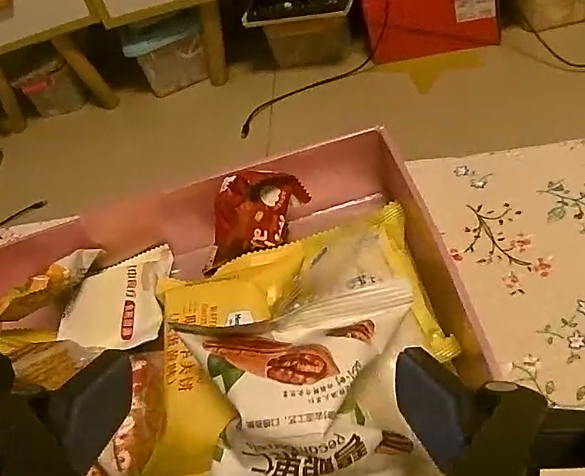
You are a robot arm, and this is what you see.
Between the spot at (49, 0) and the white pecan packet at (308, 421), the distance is 978mm.
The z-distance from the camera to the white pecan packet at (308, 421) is 162mm.
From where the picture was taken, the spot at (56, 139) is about 1107mm away.
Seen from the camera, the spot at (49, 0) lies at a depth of 914mm.
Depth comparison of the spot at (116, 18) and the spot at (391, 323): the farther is the spot at (116, 18).
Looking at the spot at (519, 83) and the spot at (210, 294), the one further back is the spot at (519, 83).
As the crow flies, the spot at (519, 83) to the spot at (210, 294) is 795mm.
